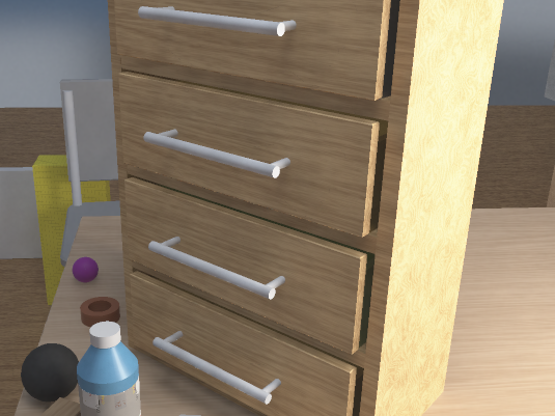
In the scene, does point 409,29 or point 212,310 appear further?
point 212,310

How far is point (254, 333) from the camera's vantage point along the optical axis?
730mm

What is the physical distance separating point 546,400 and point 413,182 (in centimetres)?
39.4

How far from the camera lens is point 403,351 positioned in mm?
693

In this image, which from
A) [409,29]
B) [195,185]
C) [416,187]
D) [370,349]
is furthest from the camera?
[195,185]

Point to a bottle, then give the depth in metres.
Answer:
(109,396), 0.674 metres

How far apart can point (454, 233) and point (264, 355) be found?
0.784ft

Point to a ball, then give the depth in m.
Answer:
[85, 270], 1.039 m

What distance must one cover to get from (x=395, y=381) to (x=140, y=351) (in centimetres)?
35.5

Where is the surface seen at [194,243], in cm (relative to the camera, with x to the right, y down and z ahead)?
(-9.1, 3.9, 74.8)

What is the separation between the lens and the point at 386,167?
1.932 feet

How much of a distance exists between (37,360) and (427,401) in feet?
1.474

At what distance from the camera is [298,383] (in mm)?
711

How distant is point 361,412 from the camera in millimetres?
685

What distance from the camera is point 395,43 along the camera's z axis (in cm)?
57.3

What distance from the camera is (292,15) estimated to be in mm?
589

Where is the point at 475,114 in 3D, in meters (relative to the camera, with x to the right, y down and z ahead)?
(0.195, -0.092, 0.687)

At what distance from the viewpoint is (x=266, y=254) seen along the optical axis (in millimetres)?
687

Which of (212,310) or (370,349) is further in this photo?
(212,310)
